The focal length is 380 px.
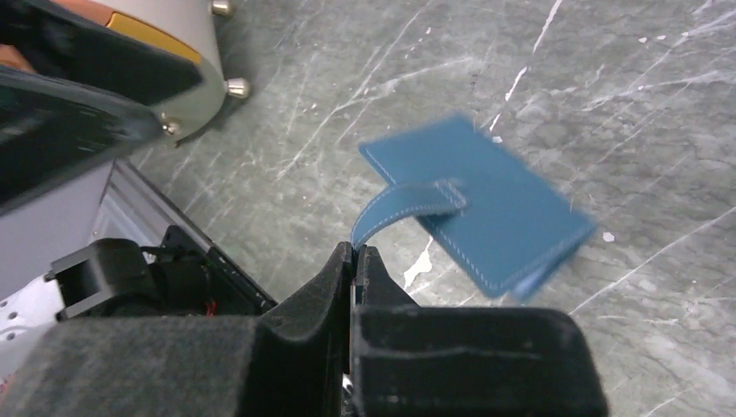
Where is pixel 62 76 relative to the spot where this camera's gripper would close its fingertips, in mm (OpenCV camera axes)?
(-157, -86, 44)

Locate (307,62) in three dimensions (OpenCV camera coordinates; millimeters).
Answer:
(-77, -165, 429)

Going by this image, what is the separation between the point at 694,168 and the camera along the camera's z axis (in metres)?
0.25

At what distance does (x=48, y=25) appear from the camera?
180 mm

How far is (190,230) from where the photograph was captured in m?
0.51

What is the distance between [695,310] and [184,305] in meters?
0.46

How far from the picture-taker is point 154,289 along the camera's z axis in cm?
37.6

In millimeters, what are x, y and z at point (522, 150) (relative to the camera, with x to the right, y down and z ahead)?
(121, -45, 306)

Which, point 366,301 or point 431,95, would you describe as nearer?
point 366,301

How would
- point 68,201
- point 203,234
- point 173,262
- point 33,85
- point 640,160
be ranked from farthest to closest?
point 68,201 → point 203,234 → point 173,262 → point 640,160 → point 33,85

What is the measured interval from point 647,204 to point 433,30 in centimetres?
23.3

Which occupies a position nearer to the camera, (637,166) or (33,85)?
(33,85)

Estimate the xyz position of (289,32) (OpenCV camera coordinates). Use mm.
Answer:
(-102, -208, 448)

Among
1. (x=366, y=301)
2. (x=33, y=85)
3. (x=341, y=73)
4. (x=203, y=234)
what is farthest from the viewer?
(x=203, y=234)

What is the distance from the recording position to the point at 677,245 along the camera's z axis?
0.824 feet

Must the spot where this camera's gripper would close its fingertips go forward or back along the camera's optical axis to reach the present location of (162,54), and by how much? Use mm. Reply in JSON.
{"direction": "forward", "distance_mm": 47}

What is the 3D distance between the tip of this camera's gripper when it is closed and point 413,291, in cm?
20.5

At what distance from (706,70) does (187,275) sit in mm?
505

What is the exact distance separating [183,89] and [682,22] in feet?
1.09

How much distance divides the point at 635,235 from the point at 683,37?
0.14 meters

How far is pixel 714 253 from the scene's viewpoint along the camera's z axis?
0.24m

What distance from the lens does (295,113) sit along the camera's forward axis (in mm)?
431

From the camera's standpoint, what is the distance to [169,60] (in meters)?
0.20

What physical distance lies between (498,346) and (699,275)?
296mm

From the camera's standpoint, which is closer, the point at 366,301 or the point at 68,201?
the point at 366,301

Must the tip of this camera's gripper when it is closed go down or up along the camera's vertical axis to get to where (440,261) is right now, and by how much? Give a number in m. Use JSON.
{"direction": "down", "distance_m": 0.030}

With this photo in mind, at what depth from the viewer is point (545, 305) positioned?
0.29 metres
